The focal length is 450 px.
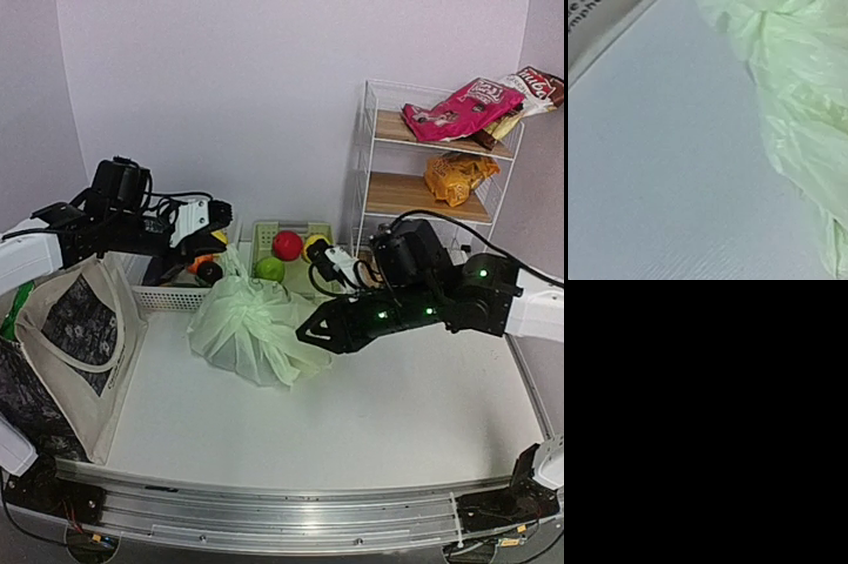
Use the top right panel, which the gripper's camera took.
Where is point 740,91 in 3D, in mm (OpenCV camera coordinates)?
(29, -42, 392)

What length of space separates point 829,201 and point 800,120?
0.042 m

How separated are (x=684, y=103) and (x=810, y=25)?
25.0 cm

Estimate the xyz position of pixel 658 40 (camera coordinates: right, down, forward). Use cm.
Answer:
(-5.0, -10.0, 44.6)

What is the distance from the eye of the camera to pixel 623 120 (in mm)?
427

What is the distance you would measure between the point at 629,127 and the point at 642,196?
0.071 meters

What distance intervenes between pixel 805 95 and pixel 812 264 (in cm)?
18.3

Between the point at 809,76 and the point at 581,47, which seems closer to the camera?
the point at 809,76

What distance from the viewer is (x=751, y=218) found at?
34.9cm

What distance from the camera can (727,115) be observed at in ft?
1.275

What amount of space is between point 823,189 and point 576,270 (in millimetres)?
277

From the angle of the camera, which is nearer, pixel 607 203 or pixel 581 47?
pixel 607 203

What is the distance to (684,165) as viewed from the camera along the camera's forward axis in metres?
0.386

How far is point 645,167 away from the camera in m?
0.399

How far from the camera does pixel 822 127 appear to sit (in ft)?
0.581

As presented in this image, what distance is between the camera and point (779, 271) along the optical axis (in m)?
0.326

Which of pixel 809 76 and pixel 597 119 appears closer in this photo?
pixel 809 76

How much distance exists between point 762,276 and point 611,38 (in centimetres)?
29.5

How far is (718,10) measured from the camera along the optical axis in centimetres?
18.5

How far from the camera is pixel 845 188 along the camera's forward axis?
0.618ft

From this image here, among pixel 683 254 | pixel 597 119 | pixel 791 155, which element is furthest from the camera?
pixel 597 119

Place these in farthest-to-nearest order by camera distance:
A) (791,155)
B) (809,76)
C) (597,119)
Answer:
(597,119) > (791,155) > (809,76)

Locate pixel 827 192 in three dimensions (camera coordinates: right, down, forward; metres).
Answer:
(0.053, 0.023, 0.193)
